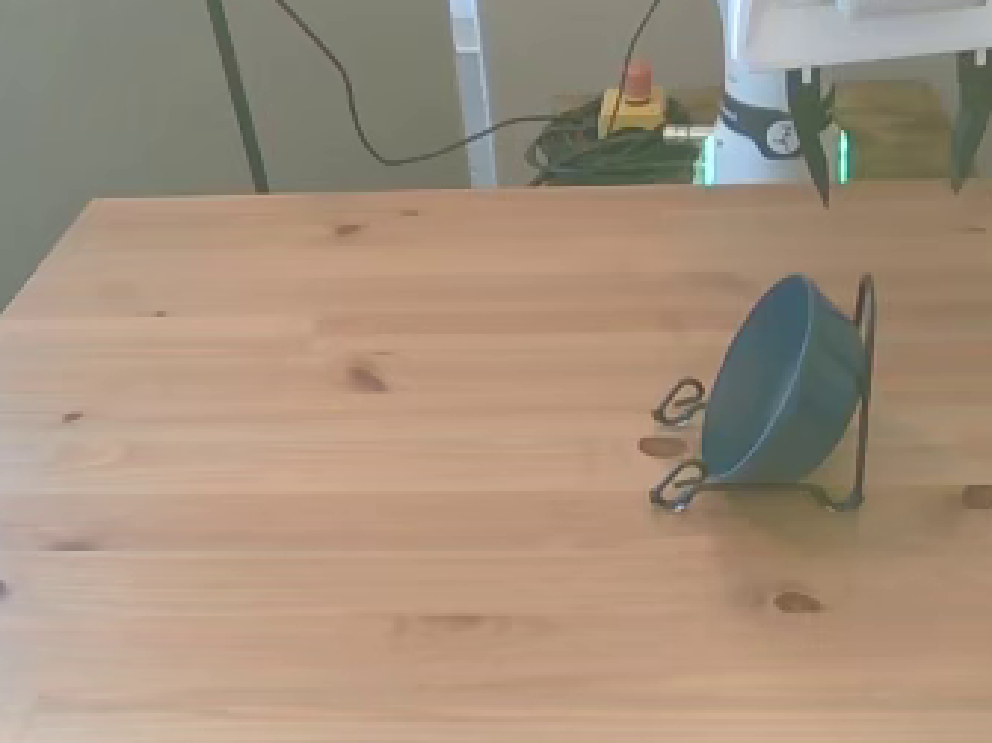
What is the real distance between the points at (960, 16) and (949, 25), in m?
0.008
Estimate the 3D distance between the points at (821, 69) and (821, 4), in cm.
4.3
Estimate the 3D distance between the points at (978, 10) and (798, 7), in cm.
10.8
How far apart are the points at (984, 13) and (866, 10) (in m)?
0.071
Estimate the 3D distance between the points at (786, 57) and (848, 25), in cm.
4.1
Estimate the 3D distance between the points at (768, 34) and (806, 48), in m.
0.026
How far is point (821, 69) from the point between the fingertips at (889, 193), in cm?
10.4
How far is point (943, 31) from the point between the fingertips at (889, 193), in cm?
11.7
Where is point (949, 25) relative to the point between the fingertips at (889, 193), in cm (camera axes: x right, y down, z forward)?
1.9, -9.7, -6.9
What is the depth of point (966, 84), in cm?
72.2
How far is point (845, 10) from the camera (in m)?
0.695
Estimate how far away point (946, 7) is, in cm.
69.4
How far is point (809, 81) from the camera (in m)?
0.722
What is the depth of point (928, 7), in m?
0.694
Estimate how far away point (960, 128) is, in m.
0.736
